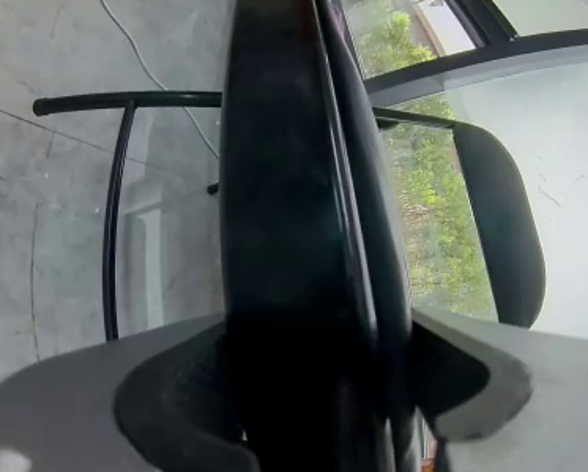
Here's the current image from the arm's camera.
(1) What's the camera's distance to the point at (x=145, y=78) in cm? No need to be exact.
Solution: About 46 centimeters.
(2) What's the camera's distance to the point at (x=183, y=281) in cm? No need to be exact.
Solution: About 53 centimeters.
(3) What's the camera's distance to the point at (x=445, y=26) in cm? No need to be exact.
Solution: About 73 centimeters.
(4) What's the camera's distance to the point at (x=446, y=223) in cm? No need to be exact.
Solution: About 74 centimeters.
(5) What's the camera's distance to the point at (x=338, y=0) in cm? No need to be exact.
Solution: About 90 centimeters.
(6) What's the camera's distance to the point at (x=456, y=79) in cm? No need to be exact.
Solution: About 63 centimeters.
